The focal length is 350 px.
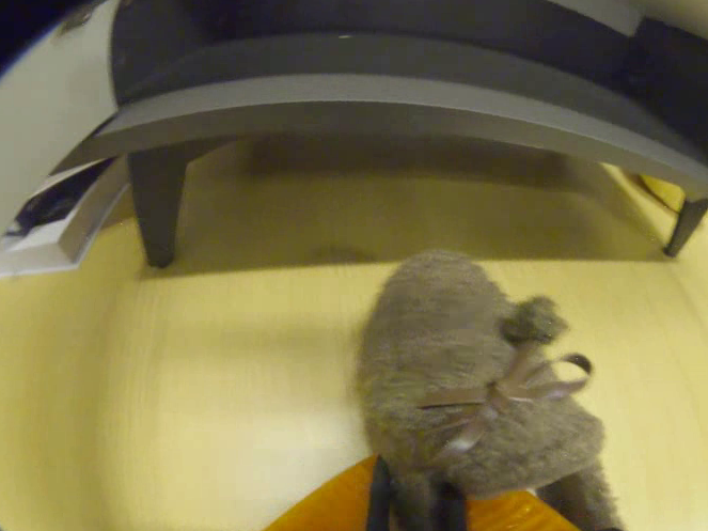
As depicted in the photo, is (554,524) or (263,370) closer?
(554,524)

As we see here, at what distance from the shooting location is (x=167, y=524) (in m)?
0.110

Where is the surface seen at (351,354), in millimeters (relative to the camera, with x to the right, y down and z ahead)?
(-2, 55, 182)

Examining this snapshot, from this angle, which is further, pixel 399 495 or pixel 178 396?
pixel 178 396

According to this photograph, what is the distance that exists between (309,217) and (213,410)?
0.541 ft

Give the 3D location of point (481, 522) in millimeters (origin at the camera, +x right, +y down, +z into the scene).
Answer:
(35, 87, 69)

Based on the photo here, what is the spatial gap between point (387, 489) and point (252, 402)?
9.3 cm

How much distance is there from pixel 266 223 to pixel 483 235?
16.3cm

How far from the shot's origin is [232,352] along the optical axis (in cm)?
18.3

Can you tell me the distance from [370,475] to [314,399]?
0.063m

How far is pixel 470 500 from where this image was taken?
82mm

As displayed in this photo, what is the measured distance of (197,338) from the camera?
18.9 centimetres

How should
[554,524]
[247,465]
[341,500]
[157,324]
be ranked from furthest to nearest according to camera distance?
1. [157,324]
2. [247,465]
3. [341,500]
4. [554,524]

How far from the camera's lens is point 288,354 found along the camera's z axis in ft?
0.599

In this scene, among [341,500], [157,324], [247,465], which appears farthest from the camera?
[157,324]

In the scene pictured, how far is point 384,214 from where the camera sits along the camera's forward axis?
258 millimetres

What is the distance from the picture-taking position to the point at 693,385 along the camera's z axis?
0.147 meters

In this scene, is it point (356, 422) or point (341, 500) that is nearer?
point (341, 500)

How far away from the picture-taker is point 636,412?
143 millimetres

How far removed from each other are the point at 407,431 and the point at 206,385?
0.122 m

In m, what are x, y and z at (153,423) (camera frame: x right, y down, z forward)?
(-0.121, 0.095, 0.151)

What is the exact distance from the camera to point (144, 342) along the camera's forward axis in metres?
0.186

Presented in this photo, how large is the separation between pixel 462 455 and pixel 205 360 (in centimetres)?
15.2
